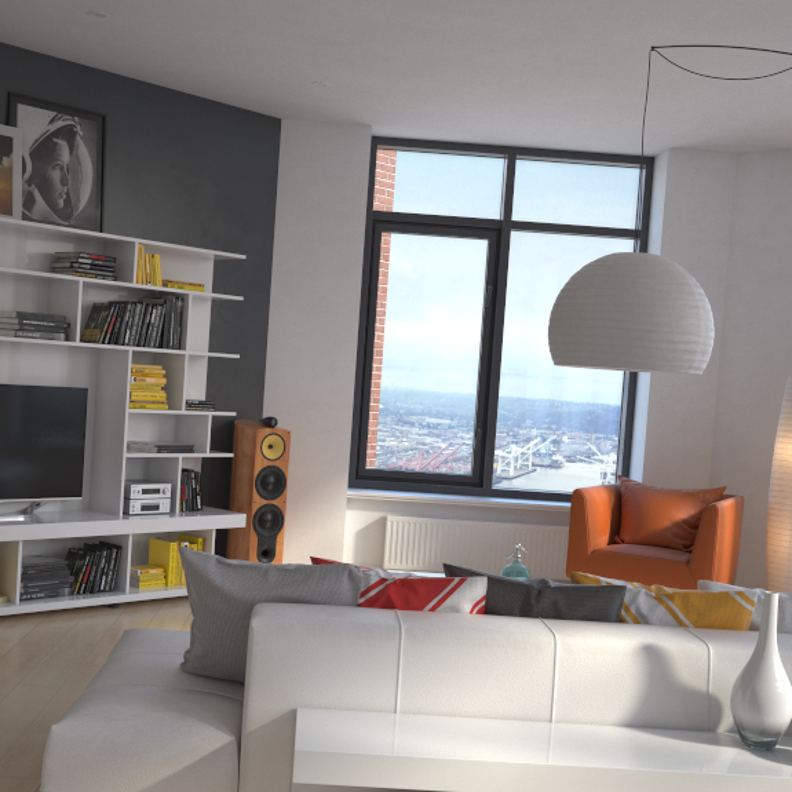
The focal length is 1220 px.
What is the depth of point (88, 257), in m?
6.727
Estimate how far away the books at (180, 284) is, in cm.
719.2
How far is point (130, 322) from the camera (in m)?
6.880
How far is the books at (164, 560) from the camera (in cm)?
717.6
